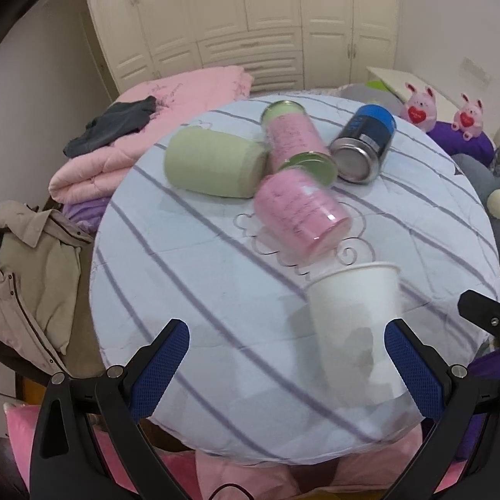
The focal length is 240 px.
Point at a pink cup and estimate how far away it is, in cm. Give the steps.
Position in the image: (293, 207)
Edge pixels: (277, 237), (322, 188)
Size in the image = sqrt((322 - 277)^2 + (237 - 188)^2) = 67 px
Actual size: about 5.6 cm
Depth = focal length * actual size / size in the image = 240 * 5.6 / 67 = 20.1 cm
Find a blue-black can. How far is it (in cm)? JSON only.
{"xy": [359, 148], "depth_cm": 22.5}
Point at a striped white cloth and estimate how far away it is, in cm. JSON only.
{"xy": [248, 396], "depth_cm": 16.0}
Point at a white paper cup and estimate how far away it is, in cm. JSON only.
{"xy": [355, 301], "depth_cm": 13.5}
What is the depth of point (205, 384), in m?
0.164
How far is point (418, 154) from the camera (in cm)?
29.4
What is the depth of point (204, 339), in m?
0.185
